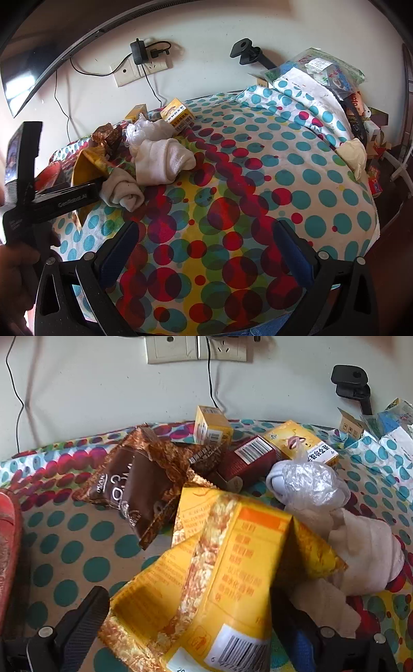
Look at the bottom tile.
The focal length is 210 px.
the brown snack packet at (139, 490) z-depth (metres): 0.150
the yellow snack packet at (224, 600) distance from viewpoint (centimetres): 7.4
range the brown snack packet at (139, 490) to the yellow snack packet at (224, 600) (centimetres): 10.6
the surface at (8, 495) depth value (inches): 6.2
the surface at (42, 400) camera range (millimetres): 270
